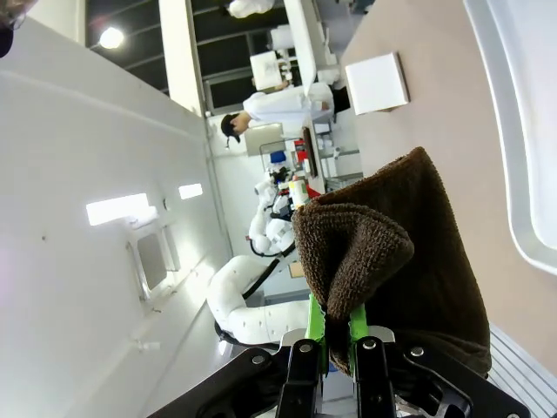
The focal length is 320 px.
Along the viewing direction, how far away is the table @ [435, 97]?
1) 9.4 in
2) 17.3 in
2
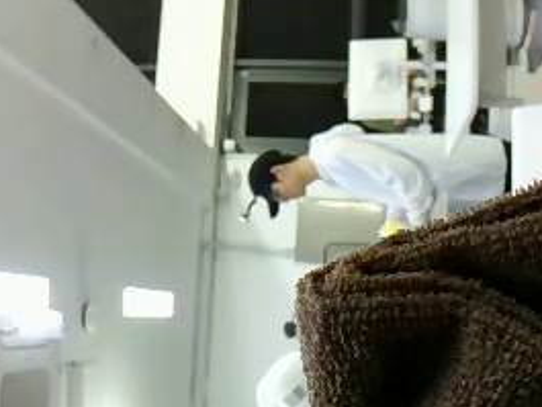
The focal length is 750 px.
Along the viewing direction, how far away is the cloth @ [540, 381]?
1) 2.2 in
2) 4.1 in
2
